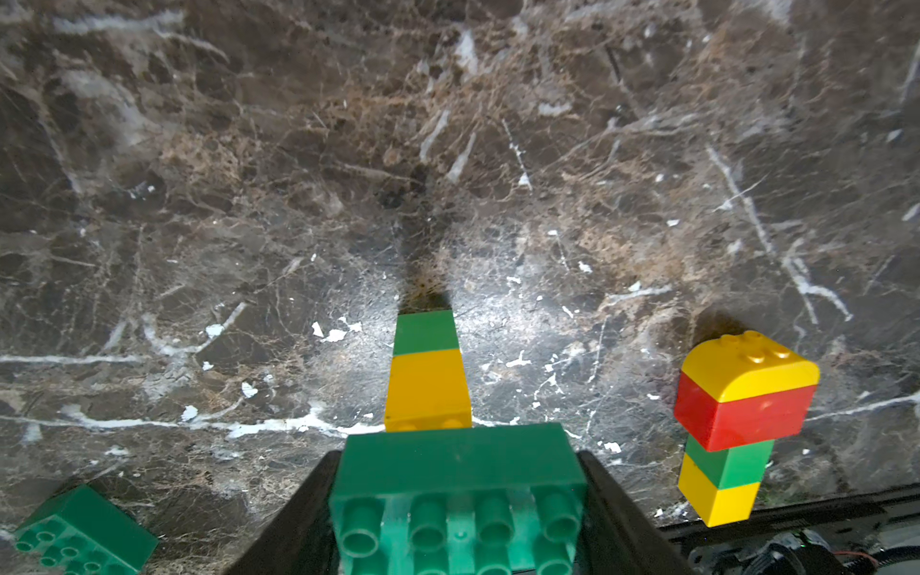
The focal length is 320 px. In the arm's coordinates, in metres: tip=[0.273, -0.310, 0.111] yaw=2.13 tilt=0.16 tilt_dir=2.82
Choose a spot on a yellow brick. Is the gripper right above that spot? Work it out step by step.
Yellow brick: at (429, 394)
Where the gripper would land: (456, 469)
Error right in the picture ≈ -0.006 m
Error up in the picture ≈ 0.002 m
Picture right, in the arm's axes = (cos(yaw), sin(yaw)) = (cos(2.13), sin(2.13)) = (-0.531, 0.848)
Picture up, in the arm's axes = (-sin(yaw), cos(yaw)) = (-0.848, -0.531)
Move = error right × picture right + error up × picture up = -0.006 × (-0.531, 0.848) + 0.002 × (-0.848, -0.531) = (0.001, -0.006) m
New position = tip + move = (0.273, -0.310) + (0.001, -0.006) = (0.274, -0.316) m
Length of the move = √(0.001² + (-0.006)²) = 0.006 m
Lined up (within 0.02 m)? 0.006 < 0.02, so yes
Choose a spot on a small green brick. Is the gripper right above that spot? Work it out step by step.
Small green brick: at (733, 468)
Where the gripper would land: (456, 469)
Error right in the picture ≈ 0.196 m
Error up in the picture ≈ -0.103 m
Picture right, in the arm's axes = (cos(yaw), sin(yaw)) = (cos(2.13), sin(2.13)) = (-0.531, 0.848)
Picture up, in the arm's axes = (-sin(yaw), cos(yaw)) = (-0.848, -0.531)
Move = error right × picture right + error up × picture up = 0.196 × (-0.531, 0.848) + (-0.103) × (-0.848, -0.531) = (-0.017, 0.221) m
New position = tip + move = (0.273, -0.310) + (-0.017, 0.221) = (0.256, -0.089) m
Length of the move = √((-0.017)² + 0.221²) = 0.222 m
Lined up (within 0.02 m)? 0.222 ≥ 0.02, so no
